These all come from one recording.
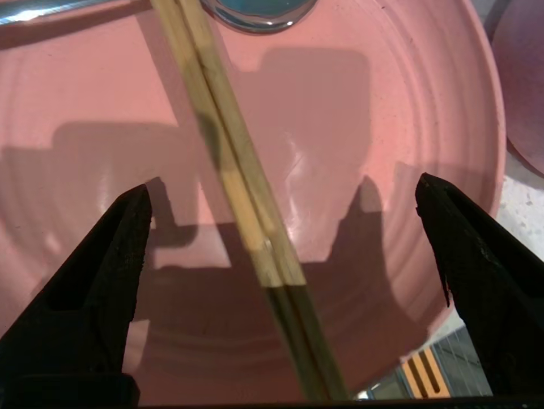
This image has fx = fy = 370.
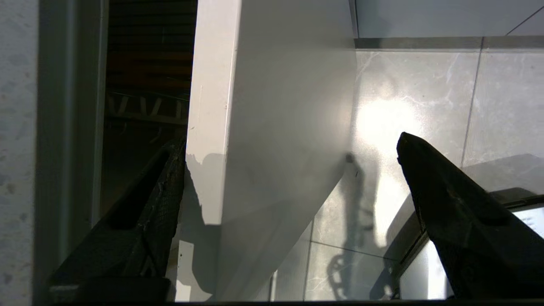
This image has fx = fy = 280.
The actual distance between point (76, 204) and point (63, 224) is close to 0.5in.
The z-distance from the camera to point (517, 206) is 19.4in.
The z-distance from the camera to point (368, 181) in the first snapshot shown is 6.6in.
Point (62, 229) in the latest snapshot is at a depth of 6.6in.
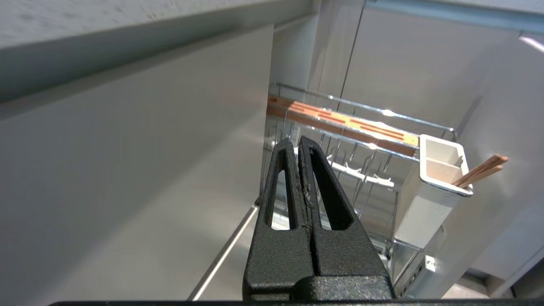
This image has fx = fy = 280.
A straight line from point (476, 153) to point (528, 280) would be 24.9in long.
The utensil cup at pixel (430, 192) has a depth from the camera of 18.0in.
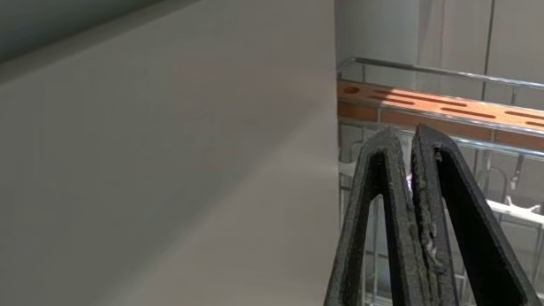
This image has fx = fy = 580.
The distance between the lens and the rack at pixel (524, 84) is 28.9in.
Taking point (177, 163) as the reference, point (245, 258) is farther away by 3.5in.
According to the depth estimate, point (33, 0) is 9.9in from the camera.
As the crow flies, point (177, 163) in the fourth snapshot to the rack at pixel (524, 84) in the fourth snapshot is 22.8in.
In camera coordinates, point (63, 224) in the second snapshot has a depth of 6.6in.
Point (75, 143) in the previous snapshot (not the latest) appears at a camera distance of 6.5in.
